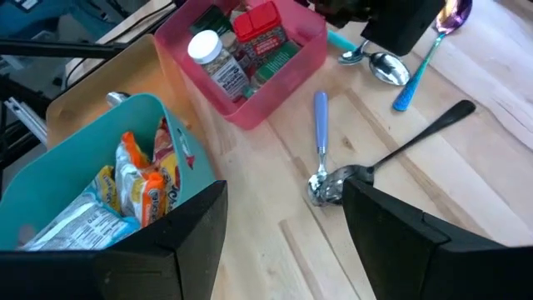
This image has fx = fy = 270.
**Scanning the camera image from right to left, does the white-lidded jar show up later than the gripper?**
Yes

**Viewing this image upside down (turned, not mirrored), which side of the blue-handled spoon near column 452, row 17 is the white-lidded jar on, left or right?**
Right

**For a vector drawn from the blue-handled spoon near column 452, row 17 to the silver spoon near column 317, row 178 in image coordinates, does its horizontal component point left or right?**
Left

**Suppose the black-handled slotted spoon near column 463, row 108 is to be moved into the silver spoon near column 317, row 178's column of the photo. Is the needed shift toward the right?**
No

